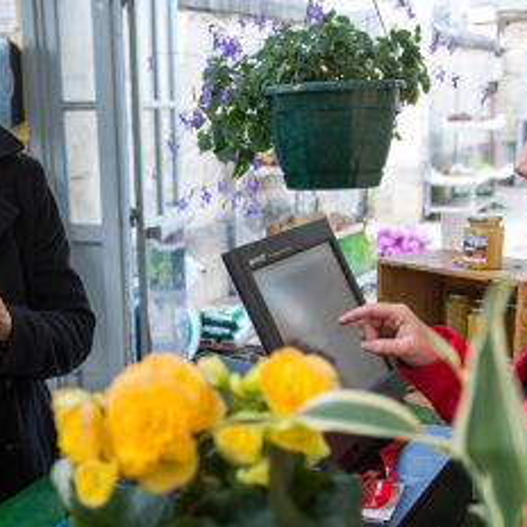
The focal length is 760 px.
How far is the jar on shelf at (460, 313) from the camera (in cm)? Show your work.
Edge pixels: (468, 295), (462, 338)
True size ~ 11.8 cm
Size in pixels = sqrt((468 - 462)**2 + (338 - 295)**2) = 43 px
Distance from the camera = focal length * true size / size in pixels = 760 * 11.8 / 43 = 208.6 cm
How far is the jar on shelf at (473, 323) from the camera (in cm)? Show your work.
Edge pixels: (477, 299), (469, 342)
True size ~ 10.9 cm
Size in pixels = sqrt((477 - 469)**2 + (342 - 299)**2) = 44 px
Distance from the camera = focal length * true size / size in pixels = 760 * 10.9 / 44 = 188.3 cm
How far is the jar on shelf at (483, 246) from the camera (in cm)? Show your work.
Edge pixels: (483, 214), (483, 270)
True size ~ 14.2 cm
Size in pixels = 270 - 214 = 56 px
Distance from the camera = focal length * true size / size in pixels = 760 * 14.2 / 56 = 192.7 cm
